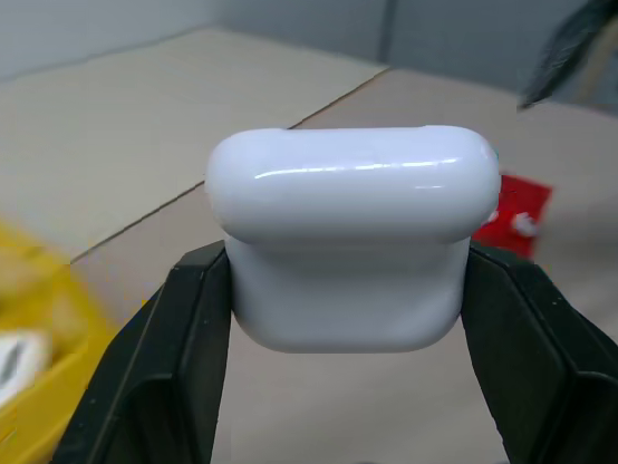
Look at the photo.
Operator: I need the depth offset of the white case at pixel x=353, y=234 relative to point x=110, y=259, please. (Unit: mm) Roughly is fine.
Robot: -215 mm
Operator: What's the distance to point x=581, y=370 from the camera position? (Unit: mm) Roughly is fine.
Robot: 61 mm
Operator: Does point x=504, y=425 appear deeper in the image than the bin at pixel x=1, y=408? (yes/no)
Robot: No
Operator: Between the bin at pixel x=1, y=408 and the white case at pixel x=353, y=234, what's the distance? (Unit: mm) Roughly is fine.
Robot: 164 mm
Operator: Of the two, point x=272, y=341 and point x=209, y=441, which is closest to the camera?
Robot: Point x=209, y=441
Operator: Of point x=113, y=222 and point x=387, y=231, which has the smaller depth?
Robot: Point x=387, y=231
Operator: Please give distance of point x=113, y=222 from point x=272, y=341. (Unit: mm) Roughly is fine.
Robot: 267 mm
